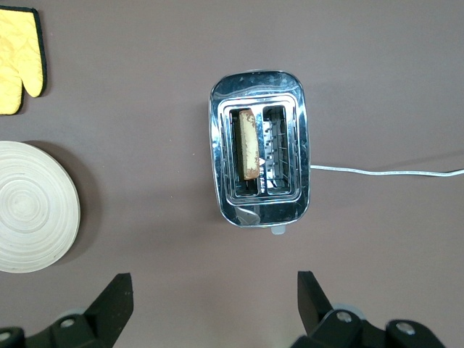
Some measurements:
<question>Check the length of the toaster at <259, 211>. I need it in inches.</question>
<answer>9.6 in</answer>
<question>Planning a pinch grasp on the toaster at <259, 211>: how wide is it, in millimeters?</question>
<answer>155 mm</answer>
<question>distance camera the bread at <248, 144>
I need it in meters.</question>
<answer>0.404 m</answer>
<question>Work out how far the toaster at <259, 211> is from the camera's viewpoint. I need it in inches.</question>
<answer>17.8 in</answer>
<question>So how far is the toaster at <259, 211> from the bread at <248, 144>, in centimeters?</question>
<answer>11.5 cm</answer>
